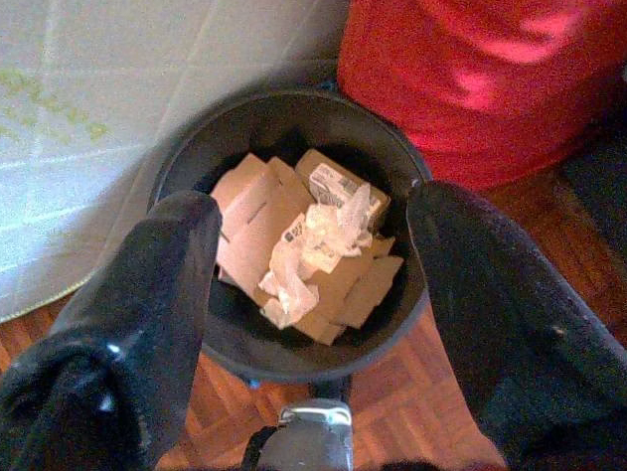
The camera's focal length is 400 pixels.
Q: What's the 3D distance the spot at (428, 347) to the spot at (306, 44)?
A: They're about 47.3 centimetres apart.
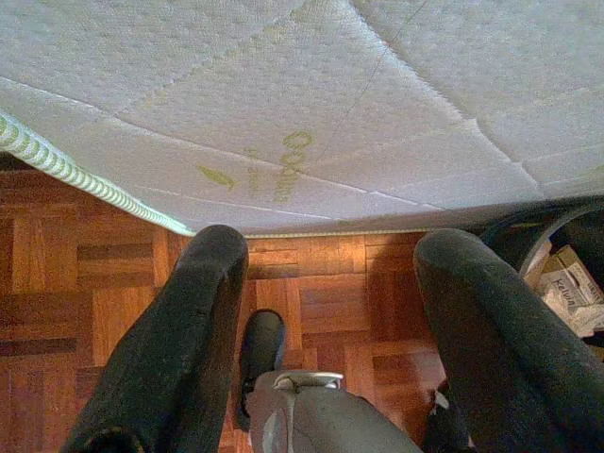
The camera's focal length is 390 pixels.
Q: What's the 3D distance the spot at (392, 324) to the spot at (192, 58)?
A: They're about 64.3 centimetres apart.
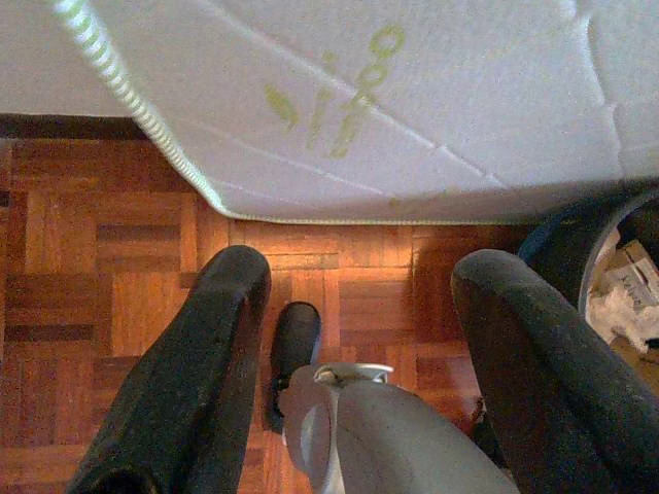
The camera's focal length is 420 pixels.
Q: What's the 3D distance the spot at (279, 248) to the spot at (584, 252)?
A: They're about 41.1 centimetres apart.
